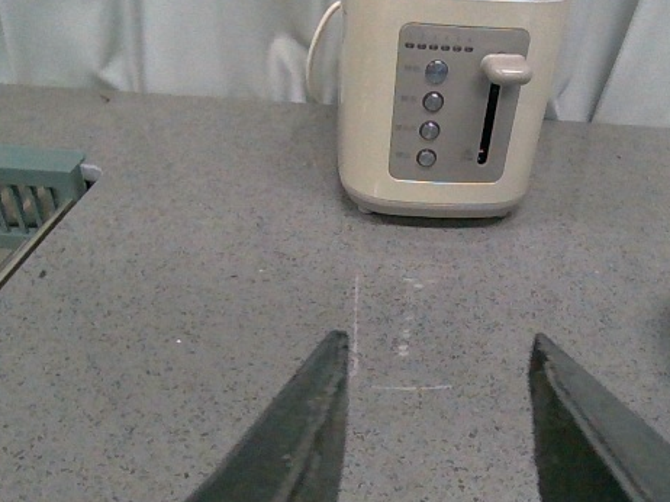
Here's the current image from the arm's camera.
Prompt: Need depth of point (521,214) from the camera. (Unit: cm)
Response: approx. 48.8 cm

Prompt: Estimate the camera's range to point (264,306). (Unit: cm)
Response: approx. 38.1 cm

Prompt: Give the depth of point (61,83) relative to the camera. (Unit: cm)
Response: approx. 70.4 cm

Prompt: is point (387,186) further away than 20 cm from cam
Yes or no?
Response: yes

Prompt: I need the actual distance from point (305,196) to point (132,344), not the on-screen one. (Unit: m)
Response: approx. 0.205 m

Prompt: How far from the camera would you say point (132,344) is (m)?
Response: approx. 0.352 m

